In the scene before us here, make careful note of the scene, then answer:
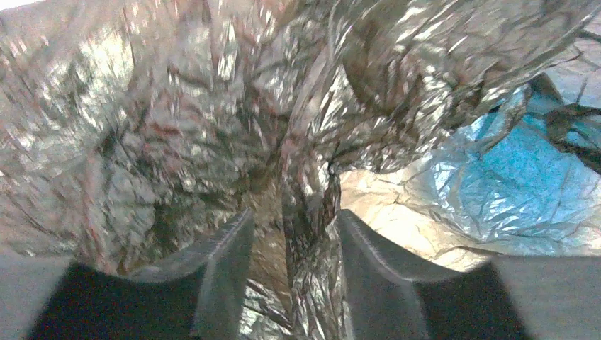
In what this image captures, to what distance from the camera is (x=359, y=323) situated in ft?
0.315

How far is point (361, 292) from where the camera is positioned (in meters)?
0.092

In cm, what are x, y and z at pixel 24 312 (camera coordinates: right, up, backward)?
(-2.8, -1.4, -3.0)

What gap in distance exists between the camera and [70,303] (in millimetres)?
34

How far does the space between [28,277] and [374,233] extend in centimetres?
9.3

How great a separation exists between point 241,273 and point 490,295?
0.092 metres

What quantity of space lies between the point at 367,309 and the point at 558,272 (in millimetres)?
59

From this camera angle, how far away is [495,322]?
3.6 centimetres

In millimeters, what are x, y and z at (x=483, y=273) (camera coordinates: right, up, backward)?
(23, -12, -38)

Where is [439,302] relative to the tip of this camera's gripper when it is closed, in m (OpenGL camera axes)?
(0.024, -0.002, 0.101)

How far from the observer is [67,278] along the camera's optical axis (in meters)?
0.034

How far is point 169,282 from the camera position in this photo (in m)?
0.053

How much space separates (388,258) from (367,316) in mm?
18

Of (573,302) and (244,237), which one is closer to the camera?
(573,302)

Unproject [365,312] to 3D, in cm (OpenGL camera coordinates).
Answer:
(1.8, -4.0, -8.8)

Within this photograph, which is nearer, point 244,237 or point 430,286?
point 430,286

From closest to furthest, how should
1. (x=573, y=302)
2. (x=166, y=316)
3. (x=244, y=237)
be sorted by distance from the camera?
(x=573, y=302) → (x=166, y=316) → (x=244, y=237)

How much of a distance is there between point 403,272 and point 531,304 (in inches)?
1.54

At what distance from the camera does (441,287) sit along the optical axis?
45mm

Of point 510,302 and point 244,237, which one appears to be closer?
point 510,302

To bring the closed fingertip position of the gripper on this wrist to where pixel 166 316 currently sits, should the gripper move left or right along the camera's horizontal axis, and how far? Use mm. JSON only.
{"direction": "left", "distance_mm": 22}

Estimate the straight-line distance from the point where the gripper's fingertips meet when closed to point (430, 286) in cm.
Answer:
10.6

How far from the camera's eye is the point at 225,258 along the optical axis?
3.51 inches

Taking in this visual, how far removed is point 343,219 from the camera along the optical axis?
132 millimetres

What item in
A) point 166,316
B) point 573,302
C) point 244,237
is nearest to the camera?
point 573,302
